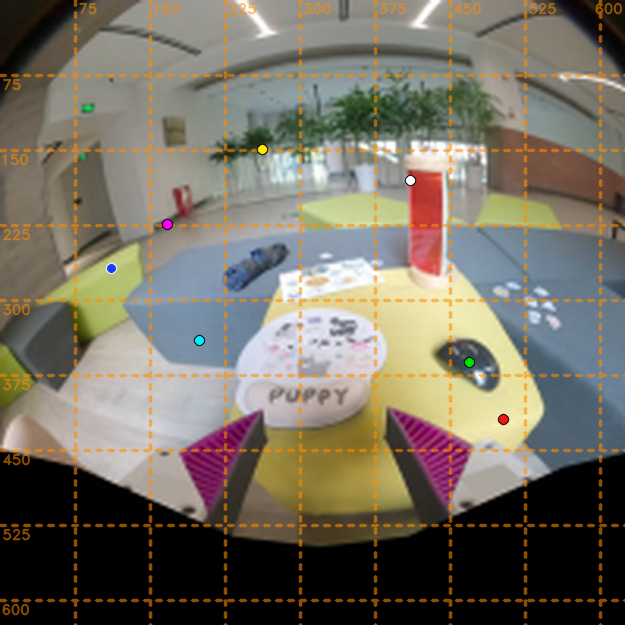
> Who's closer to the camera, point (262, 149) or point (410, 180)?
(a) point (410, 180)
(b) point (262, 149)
(a)
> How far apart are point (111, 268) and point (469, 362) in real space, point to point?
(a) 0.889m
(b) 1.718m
(b)
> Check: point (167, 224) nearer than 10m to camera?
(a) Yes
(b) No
(a)
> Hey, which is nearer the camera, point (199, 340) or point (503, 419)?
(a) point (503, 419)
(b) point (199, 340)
(a)
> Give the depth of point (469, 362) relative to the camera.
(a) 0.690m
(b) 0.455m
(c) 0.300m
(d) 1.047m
(c)
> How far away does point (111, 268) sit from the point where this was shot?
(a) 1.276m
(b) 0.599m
(a)
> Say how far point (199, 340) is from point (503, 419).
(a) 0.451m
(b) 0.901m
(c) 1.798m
(b)
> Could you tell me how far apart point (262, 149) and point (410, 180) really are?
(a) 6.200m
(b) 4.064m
(a)
